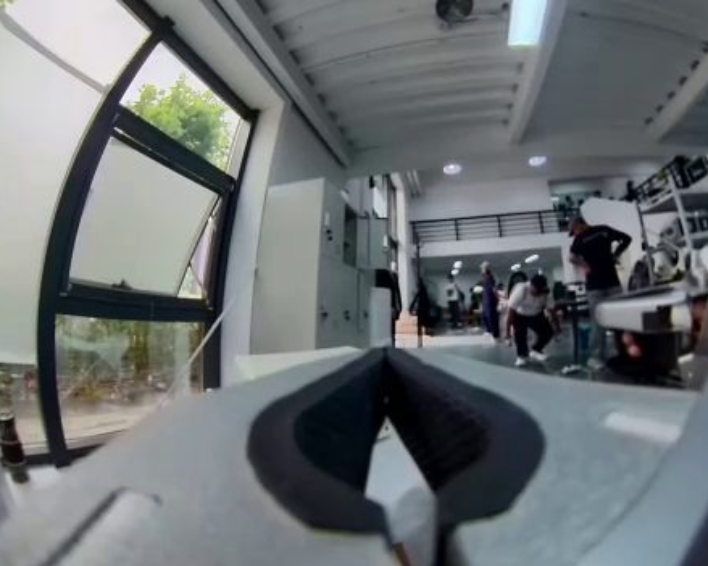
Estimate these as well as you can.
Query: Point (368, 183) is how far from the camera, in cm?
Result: 338.5
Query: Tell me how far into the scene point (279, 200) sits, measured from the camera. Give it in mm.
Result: 1360
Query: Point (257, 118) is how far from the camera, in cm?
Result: 153.3
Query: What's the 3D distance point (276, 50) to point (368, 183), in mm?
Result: 2394
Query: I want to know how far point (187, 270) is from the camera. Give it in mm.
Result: 1440
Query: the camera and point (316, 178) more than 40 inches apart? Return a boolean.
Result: True
